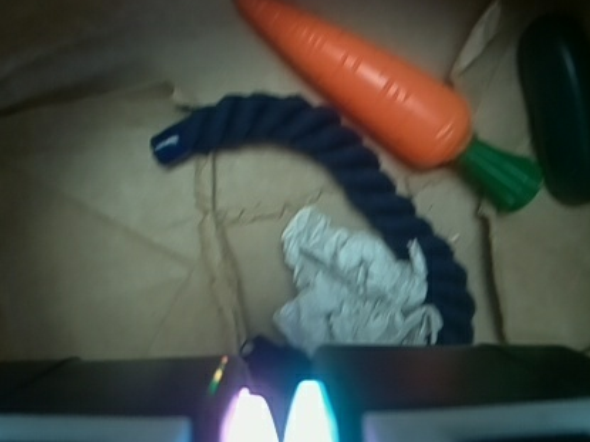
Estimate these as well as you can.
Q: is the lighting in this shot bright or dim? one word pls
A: Dim
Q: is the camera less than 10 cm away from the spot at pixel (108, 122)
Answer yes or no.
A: No.
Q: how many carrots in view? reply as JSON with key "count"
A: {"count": 1}
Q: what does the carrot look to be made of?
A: It looks like molded plastic.
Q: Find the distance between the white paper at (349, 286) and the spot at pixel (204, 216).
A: 6.3 cm.
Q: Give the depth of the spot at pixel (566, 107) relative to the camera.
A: 17.6 cm.
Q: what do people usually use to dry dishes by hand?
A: A dish towel
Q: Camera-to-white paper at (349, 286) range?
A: 18.2 cm.
